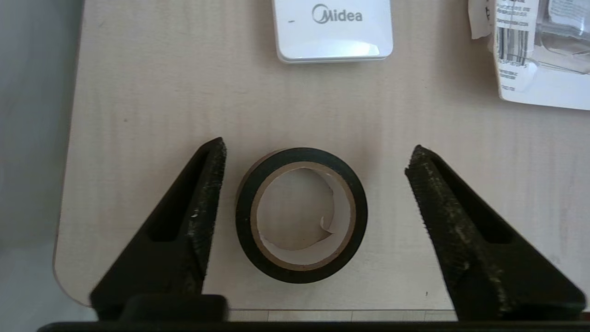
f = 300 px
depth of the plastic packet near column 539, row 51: 14.3 centimetres
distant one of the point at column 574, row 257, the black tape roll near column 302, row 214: the point at column 574, row 257
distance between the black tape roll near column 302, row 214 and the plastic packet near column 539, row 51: 13.9 centimetres
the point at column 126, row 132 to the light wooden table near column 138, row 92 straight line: 1.7 centimetres
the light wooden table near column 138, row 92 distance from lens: 12.4 centimetres
